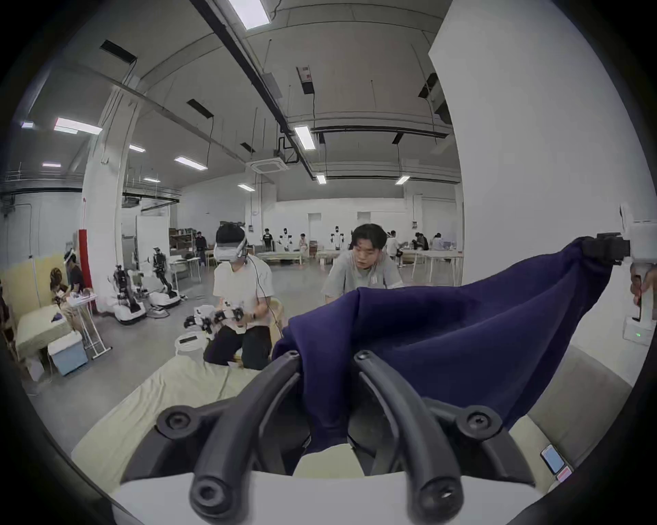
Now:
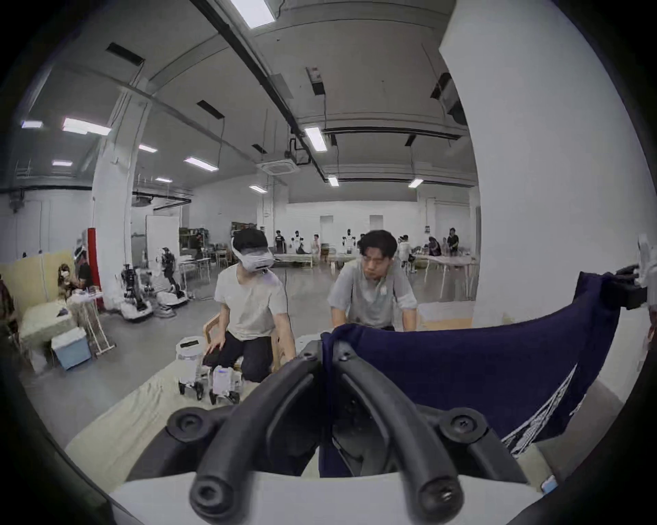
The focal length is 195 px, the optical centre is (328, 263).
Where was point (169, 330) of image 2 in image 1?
[164, 330]
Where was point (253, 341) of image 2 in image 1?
[251, 334]
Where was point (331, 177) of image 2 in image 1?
[319, 175]
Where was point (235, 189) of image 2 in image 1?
[223, 188]
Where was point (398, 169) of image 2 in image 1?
[386, 166]
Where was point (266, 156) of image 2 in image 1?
[255, 155]
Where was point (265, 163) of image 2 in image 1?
[254, 161]
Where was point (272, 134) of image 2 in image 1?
[261, 132]
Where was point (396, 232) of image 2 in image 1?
[385, 227]
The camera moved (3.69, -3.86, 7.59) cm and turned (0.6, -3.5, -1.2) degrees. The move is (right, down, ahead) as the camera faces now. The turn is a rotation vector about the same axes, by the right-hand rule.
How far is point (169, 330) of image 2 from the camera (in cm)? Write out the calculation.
Match in image 1: (164, 330)
Lens distortion: too large to triangulate
Depth ≈ 218.2 cm
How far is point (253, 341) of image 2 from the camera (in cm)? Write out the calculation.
Match in image 1: (251, 334)
Lens distortion: too large to triangulate
Depth ≈ 113.0 cm
